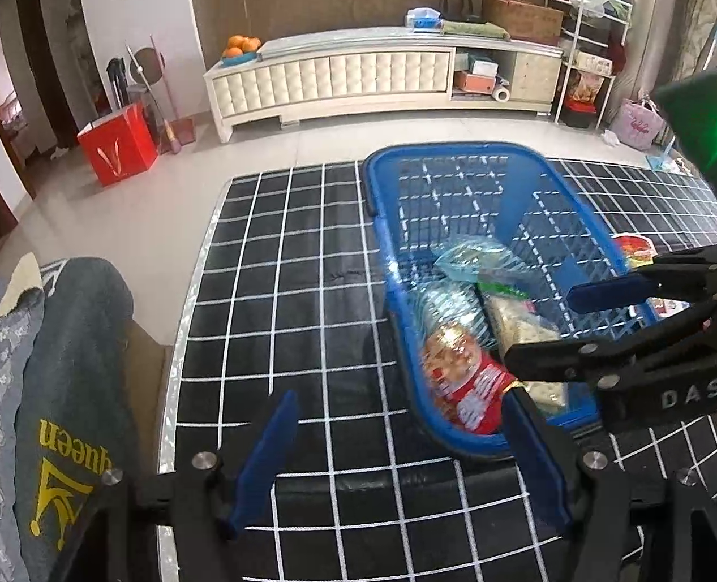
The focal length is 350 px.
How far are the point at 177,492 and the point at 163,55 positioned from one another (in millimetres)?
2138

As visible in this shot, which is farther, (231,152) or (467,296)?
(231,152)

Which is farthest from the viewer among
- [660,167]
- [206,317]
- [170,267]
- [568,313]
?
[660,167]

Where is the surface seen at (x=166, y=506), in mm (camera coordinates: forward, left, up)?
(63, 49, -52)

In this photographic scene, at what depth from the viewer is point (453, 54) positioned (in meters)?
1.275

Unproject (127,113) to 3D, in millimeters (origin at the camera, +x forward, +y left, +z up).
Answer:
(1244, 1156, 854)

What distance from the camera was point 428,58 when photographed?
1.296m

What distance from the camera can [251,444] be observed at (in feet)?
0.276

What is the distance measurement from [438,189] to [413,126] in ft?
4.339

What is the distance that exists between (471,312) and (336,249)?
0.179 meters

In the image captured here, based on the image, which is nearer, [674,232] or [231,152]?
[674,232]

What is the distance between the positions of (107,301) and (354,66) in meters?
1.367

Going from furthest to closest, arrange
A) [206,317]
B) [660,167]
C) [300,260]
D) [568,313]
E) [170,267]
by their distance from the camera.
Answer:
[660,167] > [170,267] > [300,260] > [206,317] > [568,313]

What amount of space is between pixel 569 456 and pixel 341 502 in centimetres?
22.0

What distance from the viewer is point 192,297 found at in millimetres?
376

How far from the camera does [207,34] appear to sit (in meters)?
1.361

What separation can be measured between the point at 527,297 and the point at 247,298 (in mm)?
295

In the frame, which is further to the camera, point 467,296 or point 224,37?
point 224,37

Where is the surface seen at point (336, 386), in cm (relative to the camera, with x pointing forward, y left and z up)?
(30.0, 2.0, -8.4)

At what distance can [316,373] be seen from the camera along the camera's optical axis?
0.309 m

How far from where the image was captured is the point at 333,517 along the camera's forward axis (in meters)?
0.229

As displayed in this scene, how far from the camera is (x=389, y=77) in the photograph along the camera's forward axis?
53.87 inches

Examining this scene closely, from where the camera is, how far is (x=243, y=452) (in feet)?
0.264
